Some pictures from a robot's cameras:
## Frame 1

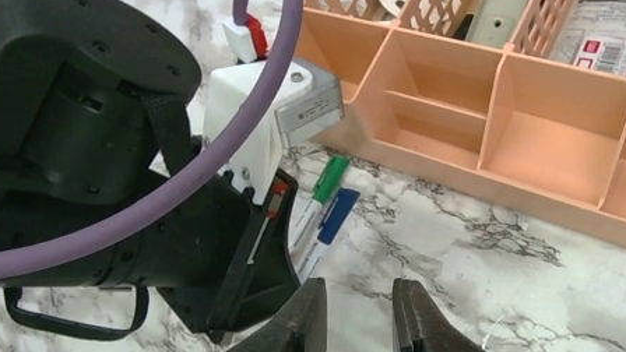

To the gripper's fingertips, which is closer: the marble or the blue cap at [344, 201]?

The marble

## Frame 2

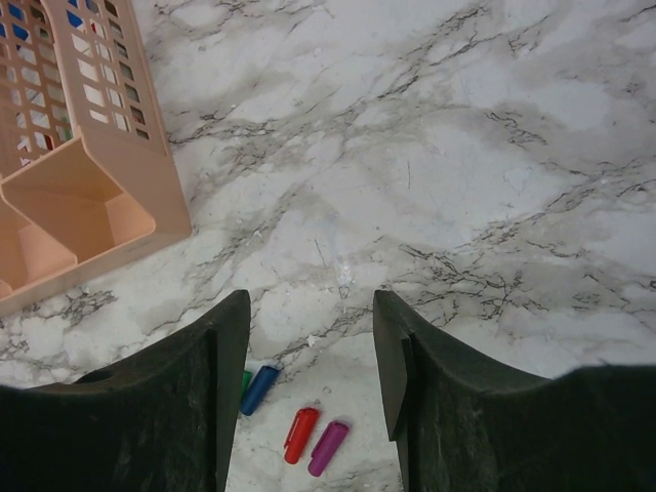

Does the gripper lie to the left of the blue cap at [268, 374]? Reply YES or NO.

NO

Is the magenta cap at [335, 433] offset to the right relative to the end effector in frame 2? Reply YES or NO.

YES

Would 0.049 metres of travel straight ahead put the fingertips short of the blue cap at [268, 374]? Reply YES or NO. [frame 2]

NO

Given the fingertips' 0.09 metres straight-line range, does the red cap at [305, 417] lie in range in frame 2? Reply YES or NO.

NO

